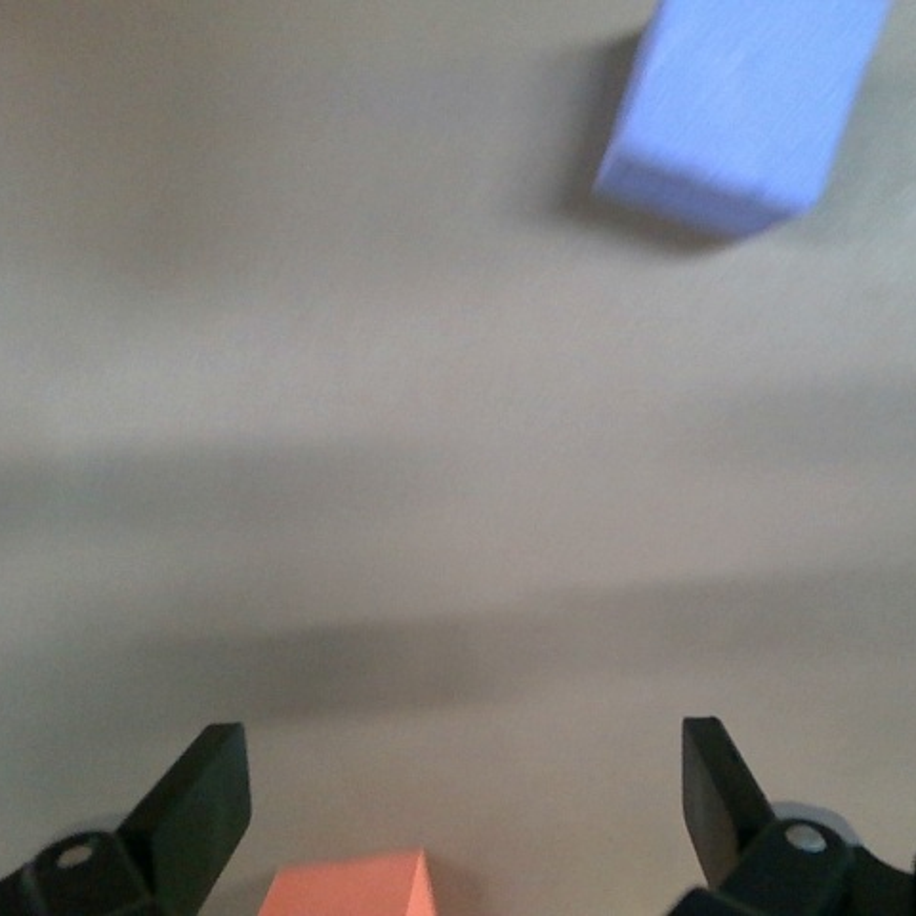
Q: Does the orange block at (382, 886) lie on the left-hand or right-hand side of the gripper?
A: The orange block at (382, 886) lies to the gripper's left.
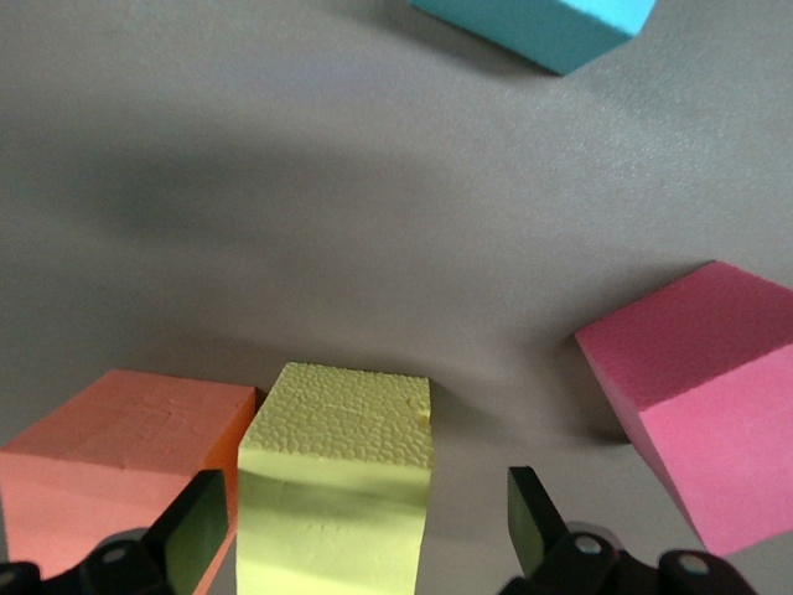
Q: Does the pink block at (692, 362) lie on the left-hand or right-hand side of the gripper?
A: The pink block at (692, 362) lies to the gripper's right.
